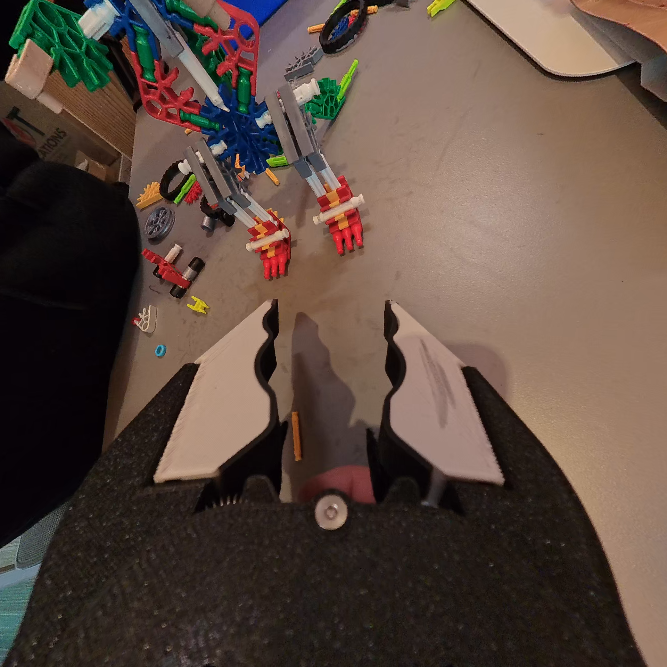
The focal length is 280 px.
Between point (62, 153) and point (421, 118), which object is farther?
point (62, 153)

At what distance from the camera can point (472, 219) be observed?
0.488 feet

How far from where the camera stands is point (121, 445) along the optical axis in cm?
6.7

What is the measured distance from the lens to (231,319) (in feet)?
0.68

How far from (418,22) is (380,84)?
5.4 cm

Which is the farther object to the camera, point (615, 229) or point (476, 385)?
point (615, 229)

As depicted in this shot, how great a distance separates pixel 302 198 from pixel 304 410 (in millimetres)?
152

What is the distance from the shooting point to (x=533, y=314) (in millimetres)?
125

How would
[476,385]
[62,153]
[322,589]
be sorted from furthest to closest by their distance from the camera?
1. [62,153]
2. [476,385]
3. [322,589]

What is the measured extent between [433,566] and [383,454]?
34mm

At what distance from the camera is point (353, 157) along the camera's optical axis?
19.8cm

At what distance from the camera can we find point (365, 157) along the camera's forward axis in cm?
19.3

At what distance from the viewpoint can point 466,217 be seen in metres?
0.15

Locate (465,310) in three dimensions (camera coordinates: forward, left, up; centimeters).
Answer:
(13.8, -6.5, 1.1)

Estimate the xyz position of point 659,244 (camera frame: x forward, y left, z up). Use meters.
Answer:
(0.112, -0.131, 0.036)

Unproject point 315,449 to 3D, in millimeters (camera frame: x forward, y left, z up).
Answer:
(152, 9, -63)

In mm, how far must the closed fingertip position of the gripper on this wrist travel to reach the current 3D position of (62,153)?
3240

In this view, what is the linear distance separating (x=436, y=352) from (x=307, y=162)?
0.12 metres

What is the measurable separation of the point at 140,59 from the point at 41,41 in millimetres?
32

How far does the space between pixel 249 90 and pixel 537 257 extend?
0.496 ft

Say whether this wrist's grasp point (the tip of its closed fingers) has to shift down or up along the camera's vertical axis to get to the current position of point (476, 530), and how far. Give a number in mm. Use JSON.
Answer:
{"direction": "down", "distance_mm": 49}

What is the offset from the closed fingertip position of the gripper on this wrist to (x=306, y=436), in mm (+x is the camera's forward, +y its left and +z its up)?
(4, 16, -72)

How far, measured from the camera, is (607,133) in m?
0.13

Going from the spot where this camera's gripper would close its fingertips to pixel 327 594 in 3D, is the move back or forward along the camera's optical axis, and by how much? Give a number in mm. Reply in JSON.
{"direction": "back", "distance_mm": 110}

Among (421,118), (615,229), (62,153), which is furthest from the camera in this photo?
(62,153)

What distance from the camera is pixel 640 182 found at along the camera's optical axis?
12.1 centimetres

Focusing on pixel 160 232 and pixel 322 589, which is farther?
pixel 160 232
